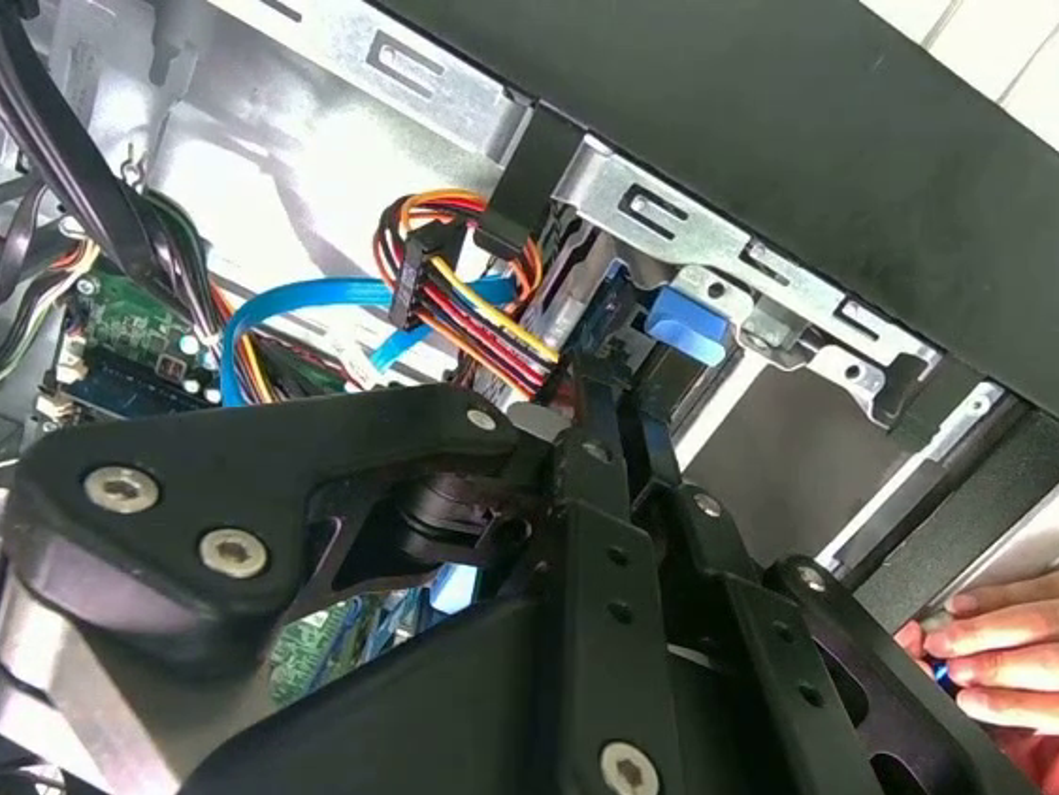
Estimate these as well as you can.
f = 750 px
The longest side of the blue carrier at (681,340) is approximately 1.7 cm.
The blue carrier at (681,340) is at a depth of 15.2 cm.
